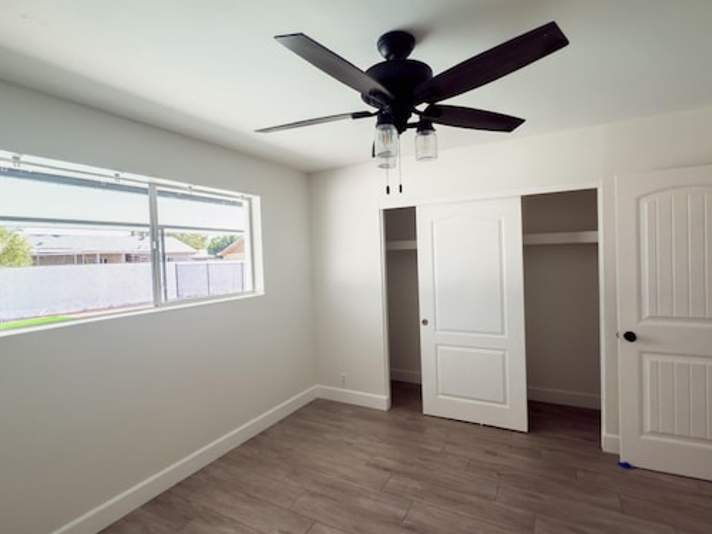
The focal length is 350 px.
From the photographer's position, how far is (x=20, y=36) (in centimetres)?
146

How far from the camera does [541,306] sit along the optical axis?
11.7 ft

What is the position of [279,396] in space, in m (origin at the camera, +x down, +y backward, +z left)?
(1.26, -3.44, 0.73)

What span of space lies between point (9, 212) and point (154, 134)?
944mm

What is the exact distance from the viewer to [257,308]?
323cm

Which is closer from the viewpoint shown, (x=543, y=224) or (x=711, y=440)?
(x=711, y=440)

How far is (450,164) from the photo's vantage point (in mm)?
3092

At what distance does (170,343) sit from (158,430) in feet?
1.90

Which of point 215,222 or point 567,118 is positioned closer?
point 567,118

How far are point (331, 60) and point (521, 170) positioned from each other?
2295mm

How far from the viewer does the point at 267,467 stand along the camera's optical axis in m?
2.63

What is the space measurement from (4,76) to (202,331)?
5.98ft

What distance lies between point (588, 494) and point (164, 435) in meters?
2.82

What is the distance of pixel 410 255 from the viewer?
4.17 m

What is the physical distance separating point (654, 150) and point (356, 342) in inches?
116

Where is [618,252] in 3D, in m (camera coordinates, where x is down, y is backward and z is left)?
(-0.10, -2.42, -1.88)

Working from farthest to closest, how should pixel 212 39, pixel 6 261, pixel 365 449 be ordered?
pixel 365 449, pixel 6 261, pixel 212 39

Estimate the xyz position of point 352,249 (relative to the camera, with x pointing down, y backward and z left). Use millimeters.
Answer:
(-180, -3632, 24)

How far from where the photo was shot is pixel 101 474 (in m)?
2.15

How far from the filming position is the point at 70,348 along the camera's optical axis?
2025mm

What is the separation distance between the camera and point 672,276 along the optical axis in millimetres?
2278

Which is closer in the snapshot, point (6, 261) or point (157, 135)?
point (6, 261)

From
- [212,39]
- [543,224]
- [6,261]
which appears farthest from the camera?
[543,224]
